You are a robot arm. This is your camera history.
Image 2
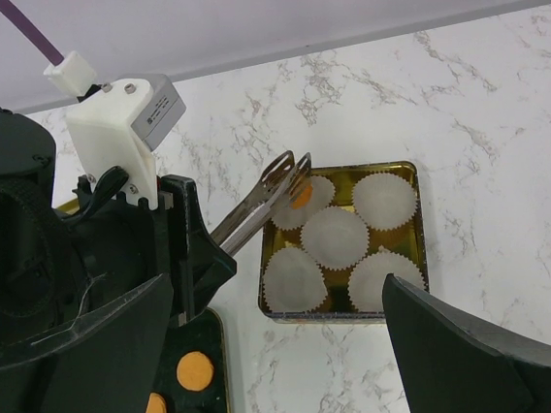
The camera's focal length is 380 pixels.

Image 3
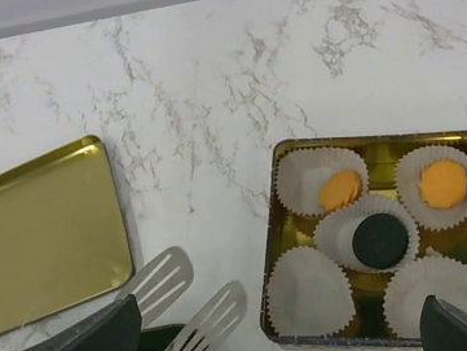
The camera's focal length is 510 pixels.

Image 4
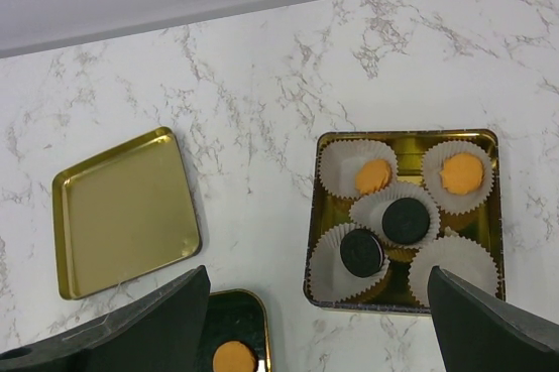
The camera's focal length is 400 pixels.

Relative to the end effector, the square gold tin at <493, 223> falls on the right.
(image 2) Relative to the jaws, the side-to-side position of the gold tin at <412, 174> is fifteen centimetres to the right.
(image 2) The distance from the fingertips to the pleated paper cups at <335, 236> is twenty-eight centimetres.
